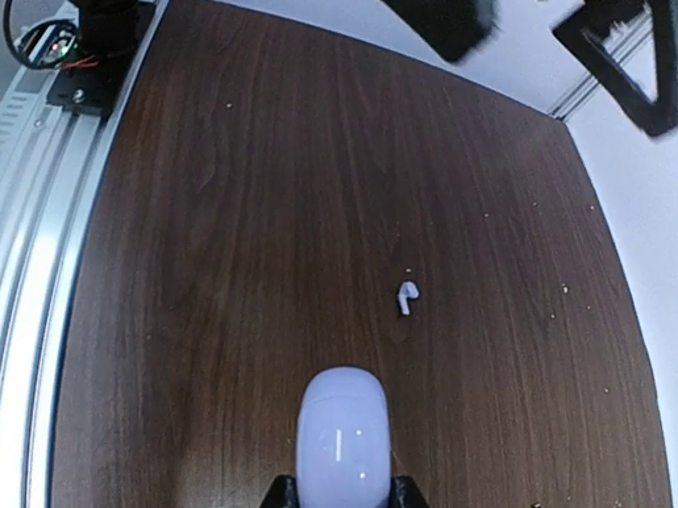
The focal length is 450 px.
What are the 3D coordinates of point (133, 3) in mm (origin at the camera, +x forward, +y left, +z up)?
(350, 195, 240)

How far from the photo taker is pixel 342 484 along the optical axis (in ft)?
0.254

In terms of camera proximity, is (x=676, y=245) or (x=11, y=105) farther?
(x=676, y=245)

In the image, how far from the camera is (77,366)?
267 millimetres

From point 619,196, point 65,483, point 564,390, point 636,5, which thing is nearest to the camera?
point 636,5

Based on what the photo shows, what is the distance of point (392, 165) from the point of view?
48.5 centimetres

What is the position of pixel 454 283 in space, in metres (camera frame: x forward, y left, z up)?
(0.439, -0.116, -0.030)

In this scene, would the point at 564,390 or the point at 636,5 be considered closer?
the point at 636,5

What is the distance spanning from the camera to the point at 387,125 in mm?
516

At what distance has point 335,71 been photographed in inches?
20.79

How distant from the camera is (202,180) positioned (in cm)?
37.8

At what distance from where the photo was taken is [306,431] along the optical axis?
8.9 cm

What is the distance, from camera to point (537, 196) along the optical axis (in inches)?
22.82

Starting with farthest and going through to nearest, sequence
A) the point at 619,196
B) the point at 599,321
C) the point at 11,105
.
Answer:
the point at 619,196
the point at 599,321
the point at 11,105

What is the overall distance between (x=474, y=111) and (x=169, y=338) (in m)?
0.525

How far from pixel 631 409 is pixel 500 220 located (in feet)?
1.005

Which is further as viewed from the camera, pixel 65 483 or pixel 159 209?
pixel 159 209

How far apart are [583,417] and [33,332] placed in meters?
0.535

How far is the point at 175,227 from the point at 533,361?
376mm

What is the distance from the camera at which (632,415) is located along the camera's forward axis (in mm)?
465

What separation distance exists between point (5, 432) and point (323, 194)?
0.339m

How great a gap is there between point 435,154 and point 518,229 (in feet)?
0.455

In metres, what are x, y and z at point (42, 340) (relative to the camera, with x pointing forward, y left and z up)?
(0.264, 0.209, -0.060)
